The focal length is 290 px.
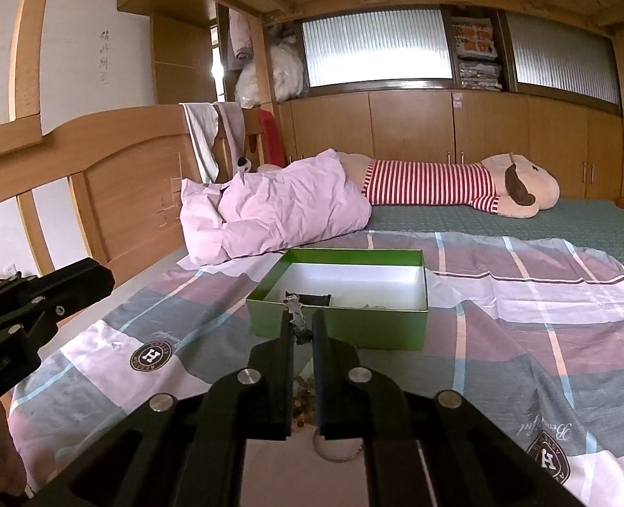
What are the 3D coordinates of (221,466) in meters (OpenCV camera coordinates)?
(-0.019, 0.046, 0.048)

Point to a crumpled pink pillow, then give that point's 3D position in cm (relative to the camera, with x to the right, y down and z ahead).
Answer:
(281, 207), at (-8.3, -12.3, 77.6)

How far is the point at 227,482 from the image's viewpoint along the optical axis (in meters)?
0.044

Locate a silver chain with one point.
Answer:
(294,307)

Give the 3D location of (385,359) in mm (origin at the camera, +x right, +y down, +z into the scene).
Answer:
(105, 152, 387)

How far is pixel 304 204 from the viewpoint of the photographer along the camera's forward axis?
794mm

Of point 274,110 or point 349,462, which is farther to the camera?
point 274,110

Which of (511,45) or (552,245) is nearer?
(552,245)

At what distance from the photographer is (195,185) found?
2.654 feet

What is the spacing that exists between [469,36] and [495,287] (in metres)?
1.410

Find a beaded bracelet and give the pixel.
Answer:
[302,403]

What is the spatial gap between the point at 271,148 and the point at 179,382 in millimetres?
1128

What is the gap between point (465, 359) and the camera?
0.354 meters

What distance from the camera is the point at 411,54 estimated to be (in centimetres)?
106.8

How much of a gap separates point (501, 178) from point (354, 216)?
23.76 inches

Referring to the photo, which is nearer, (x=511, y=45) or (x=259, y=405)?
(x=259, y=405)

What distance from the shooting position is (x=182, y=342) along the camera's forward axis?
1.395ft

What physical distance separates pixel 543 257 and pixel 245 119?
113.1cm

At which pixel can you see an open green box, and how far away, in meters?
(356, 323), 0.396 meters

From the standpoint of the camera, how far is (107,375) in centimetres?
36.7

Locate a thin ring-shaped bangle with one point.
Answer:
[338, 456]

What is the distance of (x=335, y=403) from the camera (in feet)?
0.240
